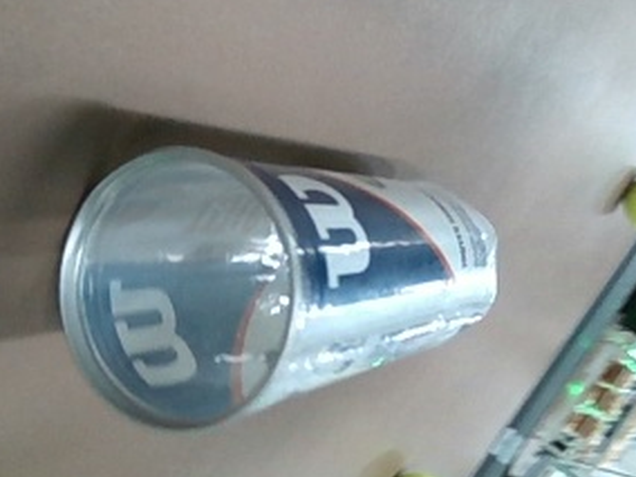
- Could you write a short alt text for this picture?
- A clear cylindrical container with a blue, white and orange label lies on its side on a plain brownish surface.
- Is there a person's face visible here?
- No, there is no face visible in the photo.
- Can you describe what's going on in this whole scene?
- A shiny, see-through cylinder with a large white letter on a dark blue band lies on a smooth brownish surface. Small yellow-green things peek in at the edges, and the lower right corner shows a dark edge with a cluttered, brightly lit area beyond it. The picture is a little blurry.
- In this photo, does the can at column 267, row 283 lie less than 400 millimeters from the point the shot was taken from? Reply YES or NO.
- YES
- depth check: the surface at column 238, row 395 beyond the surface at column 281, row 419? Reply YES or NO.
- NO
- How far off is the surface at column 122, row 337 from whoever took this picture?
- I'd say 251 millimeters.
